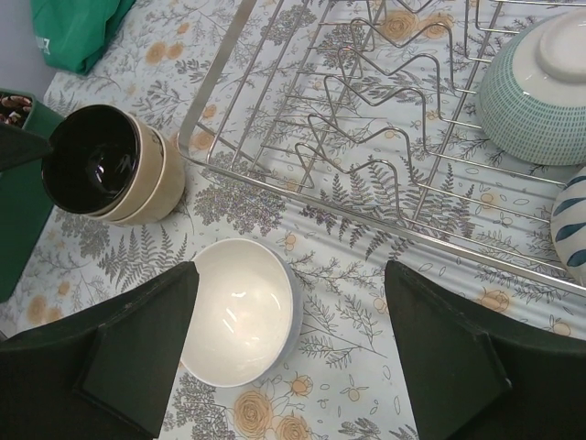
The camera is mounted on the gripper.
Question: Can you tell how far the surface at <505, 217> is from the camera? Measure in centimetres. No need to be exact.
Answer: 28 centimetres.

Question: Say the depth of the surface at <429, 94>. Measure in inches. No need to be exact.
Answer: Around 13 inches.

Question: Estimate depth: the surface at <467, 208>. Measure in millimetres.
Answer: About 298 millimetres.

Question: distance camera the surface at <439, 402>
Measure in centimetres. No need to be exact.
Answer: Maybe 9 centimetres.

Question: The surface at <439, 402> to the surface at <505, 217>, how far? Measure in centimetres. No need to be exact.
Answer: Roughly 24 centimetres.

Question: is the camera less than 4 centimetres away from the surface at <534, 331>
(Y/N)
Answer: N

